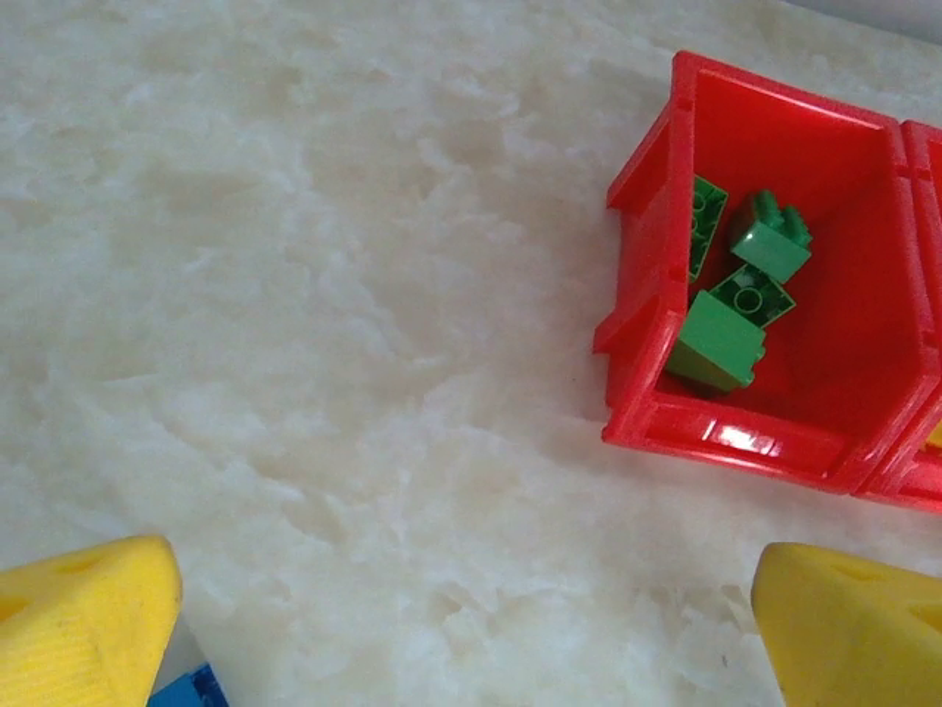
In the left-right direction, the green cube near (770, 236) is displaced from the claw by 148 millimetres right.
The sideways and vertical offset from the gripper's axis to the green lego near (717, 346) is 117 millimetres right and 41 millimetres down.
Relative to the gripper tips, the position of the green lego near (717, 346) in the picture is higher.
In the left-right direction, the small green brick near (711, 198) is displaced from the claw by 135 millimetres right.
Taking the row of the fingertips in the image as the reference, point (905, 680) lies below it.
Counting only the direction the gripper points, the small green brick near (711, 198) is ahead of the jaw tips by 255 millimetres.
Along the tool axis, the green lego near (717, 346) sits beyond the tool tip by 175 millimetres.
